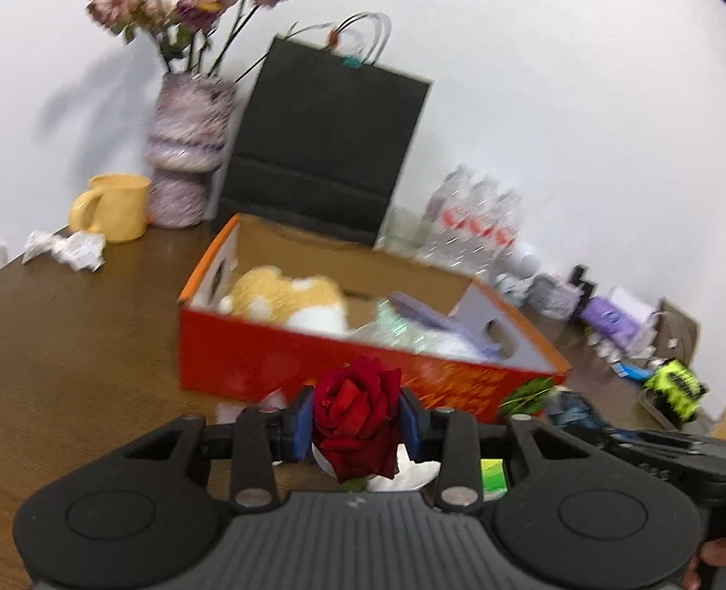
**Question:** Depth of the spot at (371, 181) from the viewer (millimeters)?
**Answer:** 513 mm.

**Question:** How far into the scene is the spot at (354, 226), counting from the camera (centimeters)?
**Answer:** 53.9 cm.

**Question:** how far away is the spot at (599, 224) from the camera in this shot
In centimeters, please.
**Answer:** 75.5 cm.

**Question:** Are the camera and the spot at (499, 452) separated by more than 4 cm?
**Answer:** Yes.

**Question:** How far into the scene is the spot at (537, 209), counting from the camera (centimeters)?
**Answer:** 71.3 cm.

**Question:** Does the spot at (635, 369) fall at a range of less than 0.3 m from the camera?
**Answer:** No.

